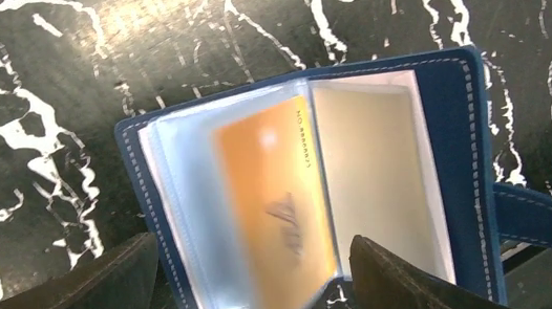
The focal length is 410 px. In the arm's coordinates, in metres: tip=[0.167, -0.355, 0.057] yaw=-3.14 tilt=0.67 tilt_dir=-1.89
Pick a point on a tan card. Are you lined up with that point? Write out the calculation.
Tan card: pixel (267, 150)
Spot straight below the gripper: (241, 230)
Offset right in the image ≈ 0.010 m
Offset up in the image ≈ 0.032 m
Image right, in the arm's axes = (cos(yaw), sin(yaw)) = (cos(-3.14), sin(-3.14)) = (-1.000, -0.002)
Image up, in the arm's axes = (-sin(yaw), cos(yaw)) = (0.002, -1.000)
Move = offset right · image right + offset up · image up = 0.010 · (-1.000, -0.002) + 0.032 · (0.002, -1.000) = (-0.010, -0.032) m
New position = tip + move = (0.167, -0.355) + (-0.010, -0.032) = (0.157, -0.387) m
Length of the move = √((-0.010)² + (-0.032)²) = 0.034 m
Lined up (within 0.02 m)? 0.034 ≥ 0.02, so no
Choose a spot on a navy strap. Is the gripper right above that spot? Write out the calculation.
Navy strap: pixel (534, 218)
Spot straight below the gripper: (241, 230)
Offset right in the image ≈ 0.071 m
Offset up in the image ≈ 0.020 m
Image right, in the arm's axes = (cos(yaw), sin(yaw)) = (cos(-3.14), sin(-3.14)) = (-1.000, -0.002)
Image up, in the arm's axes = (-sin(yaw), cos(yaw)) = (0.002, -1.000)
Move = offset right · image right + offset up · image up = 0.071 · (-1.000, -0.002) + 0.020 · (0.002, -1.000) = (-0.071, -0.020) m
New position = tip + move = (0.167, -0.355) + (-0.071, -0.020) = (0.096, -0.375) m
Length of the move = √((-0.071)² + (-0.020)²) = 0.074 m
Lined up (within 0.02 m)? 0.074 ≥ 0.02, so no
